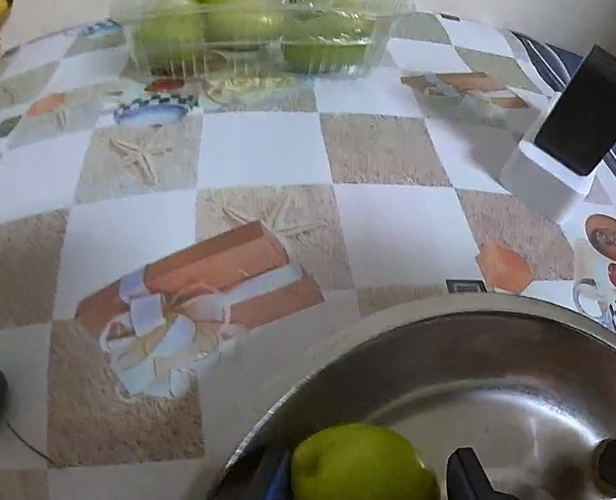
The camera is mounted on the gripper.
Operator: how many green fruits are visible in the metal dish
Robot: one
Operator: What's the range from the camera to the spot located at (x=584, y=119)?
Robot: approximately 17.9 centimetres
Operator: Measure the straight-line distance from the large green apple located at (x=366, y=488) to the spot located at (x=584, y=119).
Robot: approximately 20.5 centimetres
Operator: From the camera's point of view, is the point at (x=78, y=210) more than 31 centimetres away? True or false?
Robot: false
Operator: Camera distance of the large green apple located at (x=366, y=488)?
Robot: approximately 9.2 centimetres
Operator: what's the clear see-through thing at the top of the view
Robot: plastic container of green fruit
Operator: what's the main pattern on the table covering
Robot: white and sandy tan checks
